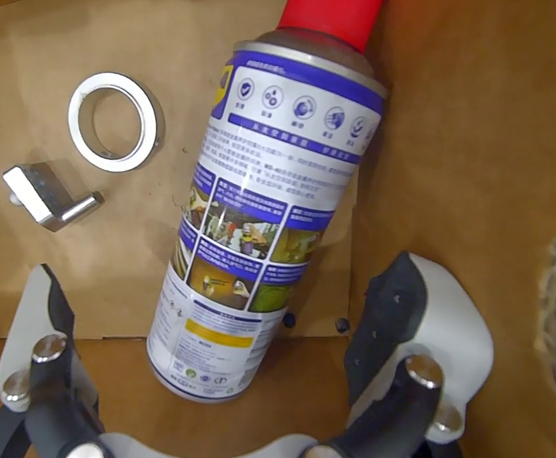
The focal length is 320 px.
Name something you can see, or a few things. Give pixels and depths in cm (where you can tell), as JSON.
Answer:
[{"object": "metal ring", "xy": [117, 120]}, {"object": "spray can", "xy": [271, 210], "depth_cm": 12.1}, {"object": "small metal bracket", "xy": [49, 196], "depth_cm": 16.3}]

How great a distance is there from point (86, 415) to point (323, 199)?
4.12 inches

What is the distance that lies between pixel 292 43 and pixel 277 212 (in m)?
0.058

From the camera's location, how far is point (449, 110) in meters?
0.098

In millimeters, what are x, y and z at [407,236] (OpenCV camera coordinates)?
(47, 3, 128)

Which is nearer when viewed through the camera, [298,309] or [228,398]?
[228,398]

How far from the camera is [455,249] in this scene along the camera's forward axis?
0.097 meters

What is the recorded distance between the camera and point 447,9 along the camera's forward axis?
0.312 feet

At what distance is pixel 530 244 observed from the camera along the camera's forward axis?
0.236 ft

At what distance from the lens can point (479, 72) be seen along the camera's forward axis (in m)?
0.084

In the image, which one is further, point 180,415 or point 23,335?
point 180,415

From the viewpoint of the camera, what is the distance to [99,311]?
0.205 meters

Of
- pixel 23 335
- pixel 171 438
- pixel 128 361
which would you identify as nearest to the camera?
pixel 23 335

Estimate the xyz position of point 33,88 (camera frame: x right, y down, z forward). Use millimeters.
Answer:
(-136, -80, 159)

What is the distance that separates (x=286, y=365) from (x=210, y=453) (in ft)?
0.223

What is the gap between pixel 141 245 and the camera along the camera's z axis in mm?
190

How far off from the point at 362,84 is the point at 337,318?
14.3 centimetres

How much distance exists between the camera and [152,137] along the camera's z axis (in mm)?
163
